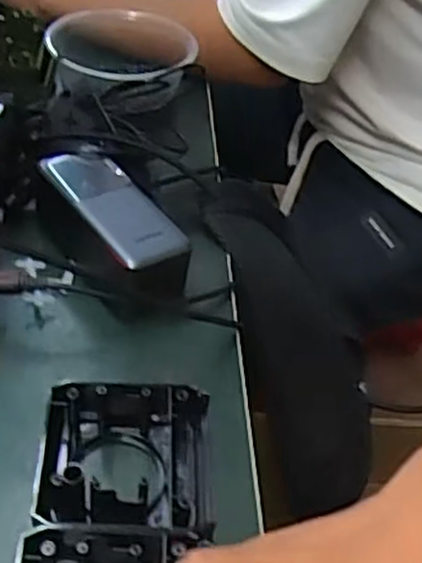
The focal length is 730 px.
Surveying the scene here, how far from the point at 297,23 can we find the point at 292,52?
0.026 metres

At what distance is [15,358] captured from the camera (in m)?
0.460

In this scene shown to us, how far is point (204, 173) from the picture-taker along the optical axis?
2.003 feet

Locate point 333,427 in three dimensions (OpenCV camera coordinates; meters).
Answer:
(0.096, 0.115, 0.587)

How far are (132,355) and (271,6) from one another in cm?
35.6

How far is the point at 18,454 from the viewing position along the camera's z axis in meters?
0.403

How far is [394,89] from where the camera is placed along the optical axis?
2.638 ft

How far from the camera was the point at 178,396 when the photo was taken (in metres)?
0.405

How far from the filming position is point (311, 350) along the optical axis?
580mm

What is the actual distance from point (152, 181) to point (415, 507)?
354 mm

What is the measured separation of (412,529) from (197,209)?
0.322 meters

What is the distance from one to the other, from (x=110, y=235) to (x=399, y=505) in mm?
249

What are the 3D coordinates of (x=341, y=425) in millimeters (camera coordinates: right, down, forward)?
(103, 114, 587)

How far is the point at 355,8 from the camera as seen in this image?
2.193 feet

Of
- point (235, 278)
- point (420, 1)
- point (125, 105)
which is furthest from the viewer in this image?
point (420, 1)

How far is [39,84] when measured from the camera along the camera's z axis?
65.0cm

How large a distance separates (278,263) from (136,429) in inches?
8.25

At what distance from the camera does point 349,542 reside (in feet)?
0.962

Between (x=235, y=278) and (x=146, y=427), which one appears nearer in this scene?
(x=146, y=427)

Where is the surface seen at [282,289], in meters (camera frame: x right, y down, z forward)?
(0.054, 0.006, 0.571)

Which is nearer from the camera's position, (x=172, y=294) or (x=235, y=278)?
(x=172, y=294)

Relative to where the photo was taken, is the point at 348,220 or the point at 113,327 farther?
the point at 348,220

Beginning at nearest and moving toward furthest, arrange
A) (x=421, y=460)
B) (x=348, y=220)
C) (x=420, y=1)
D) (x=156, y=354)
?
(x=421, y=460) < (x=156, y=354) < (x=420, y=1) < (x=348, y=220)
